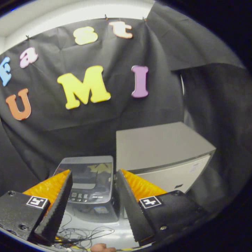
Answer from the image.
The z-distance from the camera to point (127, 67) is 76.0 cm.
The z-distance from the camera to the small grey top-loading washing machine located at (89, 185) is 50.3 cm.
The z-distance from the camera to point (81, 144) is 92.5 cm.
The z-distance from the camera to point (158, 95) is 86.5 cm.
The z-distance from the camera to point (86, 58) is 67.0 cm.
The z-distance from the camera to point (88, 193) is 45.0 cm.
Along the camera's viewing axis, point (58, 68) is 64.1 cm out.
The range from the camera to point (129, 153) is 39.5 cm.
